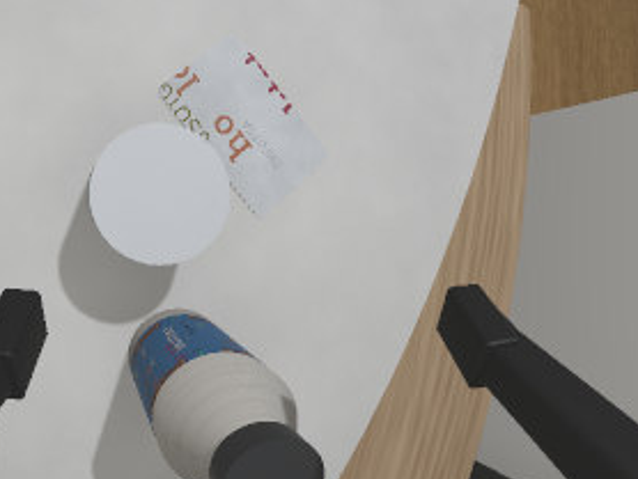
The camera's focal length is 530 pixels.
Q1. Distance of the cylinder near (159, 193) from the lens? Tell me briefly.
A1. 0.196 metres from the camera.

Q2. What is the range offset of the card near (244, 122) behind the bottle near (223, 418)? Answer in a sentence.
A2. The card near (244, 122) sits 0.115 metres further back.

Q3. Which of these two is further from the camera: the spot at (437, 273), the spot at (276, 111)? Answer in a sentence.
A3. The spot at (437, 273) is the farther one.

